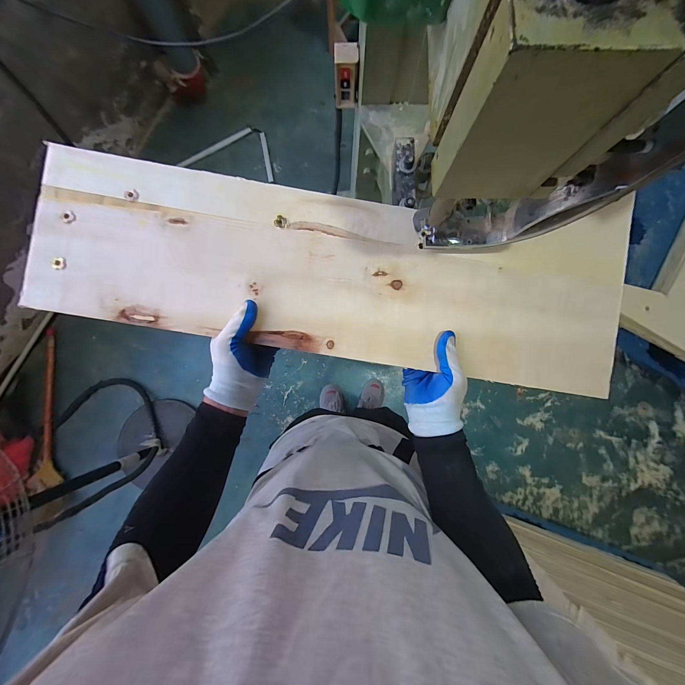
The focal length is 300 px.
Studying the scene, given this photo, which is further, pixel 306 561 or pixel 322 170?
pixel 322 170

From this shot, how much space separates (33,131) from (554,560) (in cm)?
237.6

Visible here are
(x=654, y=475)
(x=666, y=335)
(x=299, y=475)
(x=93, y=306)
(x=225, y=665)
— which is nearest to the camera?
(x=225, y=665)

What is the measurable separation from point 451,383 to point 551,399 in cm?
131.4

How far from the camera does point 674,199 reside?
54.64 inches

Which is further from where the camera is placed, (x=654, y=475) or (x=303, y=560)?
(x=654, y=475)

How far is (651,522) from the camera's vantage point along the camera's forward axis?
1.362 meters

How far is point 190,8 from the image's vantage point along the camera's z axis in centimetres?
143.4

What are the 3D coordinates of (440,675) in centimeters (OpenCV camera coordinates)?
(5.6, 19.2, 17.3)

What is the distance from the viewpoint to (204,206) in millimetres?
414

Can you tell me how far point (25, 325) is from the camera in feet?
4.558

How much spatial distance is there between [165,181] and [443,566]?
54.8cm

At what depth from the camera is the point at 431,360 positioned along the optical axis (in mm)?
421

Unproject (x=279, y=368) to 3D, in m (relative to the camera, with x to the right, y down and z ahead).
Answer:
(-0.295, 0.121, 1.410)

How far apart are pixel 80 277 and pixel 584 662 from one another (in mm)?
667

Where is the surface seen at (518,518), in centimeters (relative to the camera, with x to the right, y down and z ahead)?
(71.8, 71.7, 122.9)

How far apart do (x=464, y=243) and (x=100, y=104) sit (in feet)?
5.571

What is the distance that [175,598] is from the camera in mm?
199

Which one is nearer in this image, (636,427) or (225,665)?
(225,665)

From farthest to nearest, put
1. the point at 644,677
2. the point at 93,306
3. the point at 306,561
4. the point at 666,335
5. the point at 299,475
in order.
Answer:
the point at 666,335, the point at 644,677, the point at 93,306, the point at 299,475, the point at 306,561

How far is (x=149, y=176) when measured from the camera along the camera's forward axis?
0.408 meters

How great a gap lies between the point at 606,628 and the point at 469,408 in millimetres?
801

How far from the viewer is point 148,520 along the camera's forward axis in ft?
1.124
